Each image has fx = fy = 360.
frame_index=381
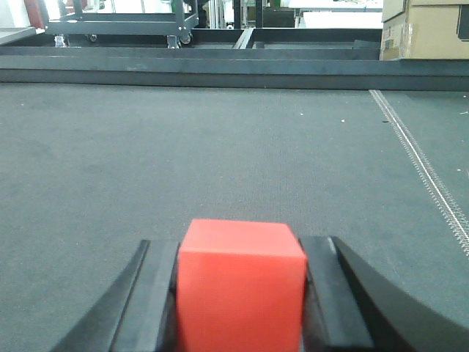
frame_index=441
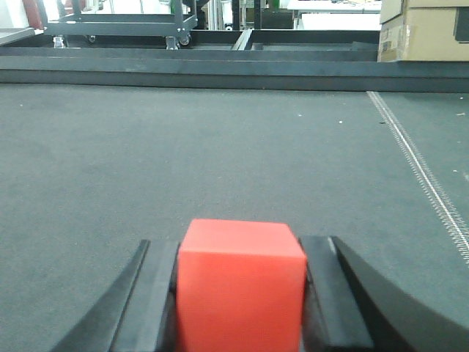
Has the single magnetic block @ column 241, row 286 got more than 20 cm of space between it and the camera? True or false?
False

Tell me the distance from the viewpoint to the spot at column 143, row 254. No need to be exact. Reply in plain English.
10 cm from the camera.

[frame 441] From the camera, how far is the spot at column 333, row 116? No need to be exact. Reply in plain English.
The camera is 84 cm from the spot at column 333, row 116.

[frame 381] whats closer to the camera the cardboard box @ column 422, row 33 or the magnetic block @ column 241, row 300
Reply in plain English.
That's the magnetic block.

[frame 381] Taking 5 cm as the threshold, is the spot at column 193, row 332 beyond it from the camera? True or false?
True

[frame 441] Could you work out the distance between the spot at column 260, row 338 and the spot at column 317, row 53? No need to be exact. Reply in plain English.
approx 121 cm

